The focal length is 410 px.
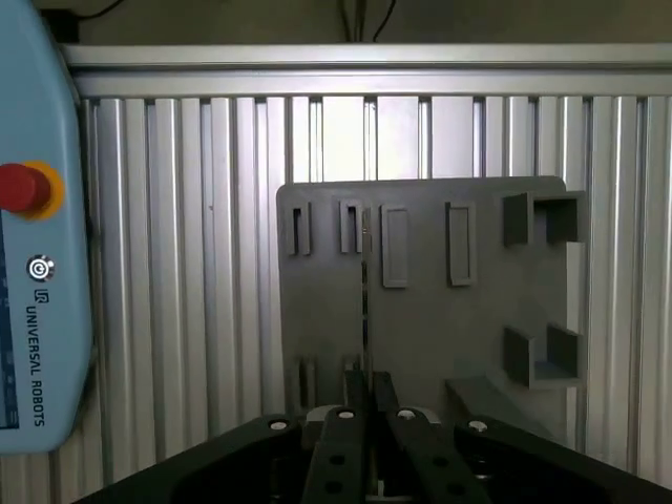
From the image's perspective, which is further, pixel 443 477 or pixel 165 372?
pixel 165 372

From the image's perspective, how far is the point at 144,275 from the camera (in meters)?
0.302

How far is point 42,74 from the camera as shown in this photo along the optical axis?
25.5cm

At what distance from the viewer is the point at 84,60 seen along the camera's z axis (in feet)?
0.964

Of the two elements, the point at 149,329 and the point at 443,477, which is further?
the point at 149,329

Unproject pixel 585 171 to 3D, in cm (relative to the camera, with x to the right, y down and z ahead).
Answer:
(18.6, -6.3, 30.5)

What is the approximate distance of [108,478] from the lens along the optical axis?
1.019ft

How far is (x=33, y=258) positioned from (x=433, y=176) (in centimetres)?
27.4

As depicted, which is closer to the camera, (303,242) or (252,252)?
(303,242)

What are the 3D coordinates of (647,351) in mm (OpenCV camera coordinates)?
(236, 71, 308)

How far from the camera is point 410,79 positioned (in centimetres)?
29.9

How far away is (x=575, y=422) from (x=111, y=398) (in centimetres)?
34.9

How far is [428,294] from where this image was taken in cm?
29.6

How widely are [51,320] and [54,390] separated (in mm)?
46

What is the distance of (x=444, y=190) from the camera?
0.966 feet

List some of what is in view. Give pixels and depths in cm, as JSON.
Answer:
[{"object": "teach pendant", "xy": [30, 263], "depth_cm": 26.1}, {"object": "grey fixture plate", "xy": [441, 327], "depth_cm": 29.7}]

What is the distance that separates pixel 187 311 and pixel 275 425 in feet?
0.731

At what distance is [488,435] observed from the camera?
0.319 ft
